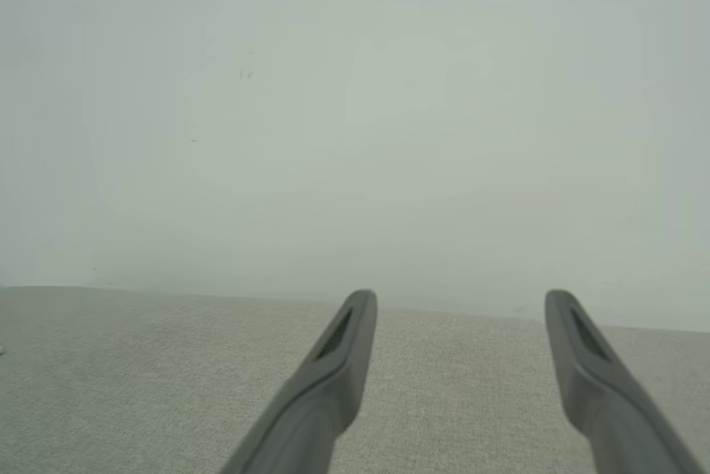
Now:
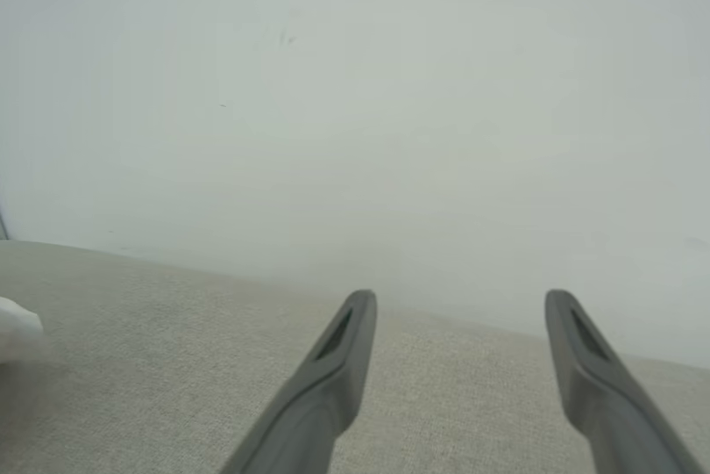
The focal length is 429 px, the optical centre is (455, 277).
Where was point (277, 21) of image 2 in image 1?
[234, 59]
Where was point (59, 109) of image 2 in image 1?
[33, 158]
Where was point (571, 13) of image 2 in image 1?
[498, 29]
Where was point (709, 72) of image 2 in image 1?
[623, 69]
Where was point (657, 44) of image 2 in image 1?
[576, 49]
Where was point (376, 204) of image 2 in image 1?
[344, 215]
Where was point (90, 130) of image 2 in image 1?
[66, 175]
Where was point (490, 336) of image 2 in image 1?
[455, 321]
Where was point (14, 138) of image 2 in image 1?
out of view
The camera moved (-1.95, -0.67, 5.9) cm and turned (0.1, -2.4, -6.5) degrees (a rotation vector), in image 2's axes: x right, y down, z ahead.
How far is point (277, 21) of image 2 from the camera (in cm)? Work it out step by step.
In image 1: (234, 59)
Lens distortion: small
Without the rotation = (234, 59) rotated by (-0.1, 2.4, 6.5) degrees = (282, 42)
Disparity in y = 42 − 21 = 21 px
Pixels from centre = 42 − 277 = -235 px
Depth = (focal length × move down − pixels from centre × move ahead) / disparity = (429 × (-0.67) − (-235) × 5.9) / 21 = (-287.43 − (-1386.5)) / 21 = 1099.07 / 21 = 52.3 cm
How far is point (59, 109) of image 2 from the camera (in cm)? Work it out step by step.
In image 1: (33, 158)
Lens distortion: too large to triangulate
Depth by eye ≈ 64.8 cm
